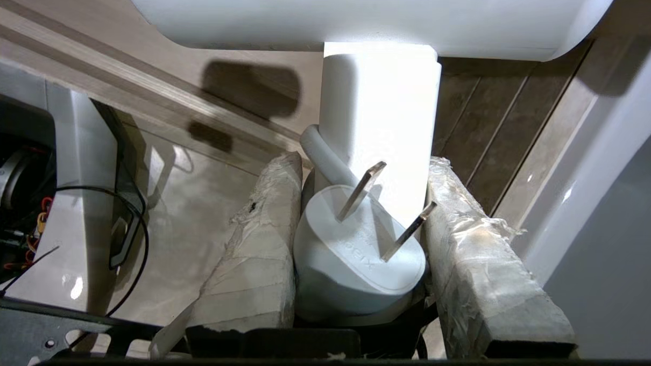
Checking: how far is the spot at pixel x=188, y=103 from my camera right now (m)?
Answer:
~0.490 m
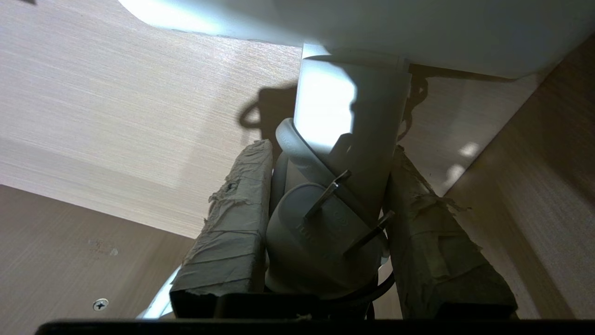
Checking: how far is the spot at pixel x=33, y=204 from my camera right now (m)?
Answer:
~0.233 m
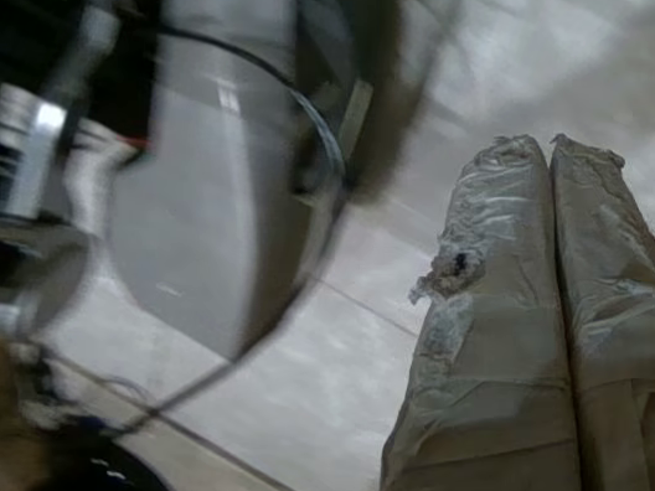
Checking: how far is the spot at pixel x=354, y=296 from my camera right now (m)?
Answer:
~1.058 m
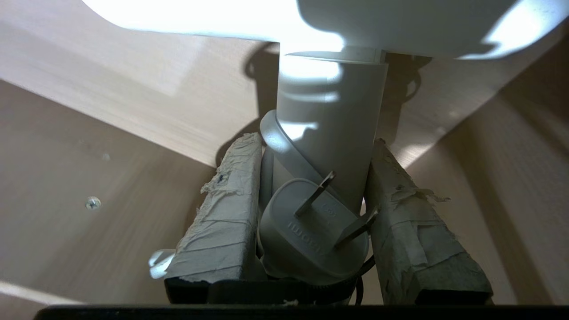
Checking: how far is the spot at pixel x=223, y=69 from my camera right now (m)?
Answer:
~0.179 m
